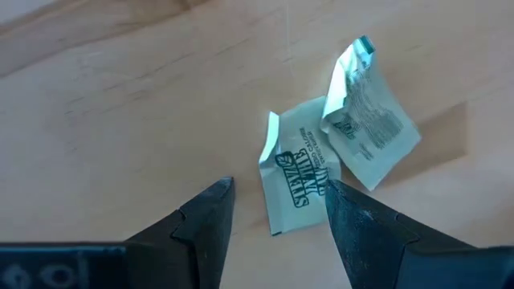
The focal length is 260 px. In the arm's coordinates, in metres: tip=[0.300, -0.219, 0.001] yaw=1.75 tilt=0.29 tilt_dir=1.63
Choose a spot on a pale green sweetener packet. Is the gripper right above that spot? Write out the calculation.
Pale green sweetener packet: pixel (299, 160)
Spot straight below the gripper: (283, 192)
Error right in the image ≈ 0.005 m
Error up in the image ≈ 0.015 m
Image right, in the arm's axes = (cos(yaw), sin(yaw)) = (cos(1.75), sin(1.75)) = (-0.178, 0.984)
Image up, in the arm's axes = (-sin(yaw), cos(yaw)) = (-0.984, -0.178)
Move = error right × image right + error up × image up = 0.005 × (-0.178, 0.984) + 0.015 × (-0.984, -0.178) = (-0.016, 0.002) m
Goal = tip + move = (0.300, -0.219) + (-0.016, 0.002) = (0.284, -0.217) m
Length of the move = √((-0.016)² + 0.002²) = 0.016 m
Lined up (within 0.02 m)? 0.016 < 0.02, so yes
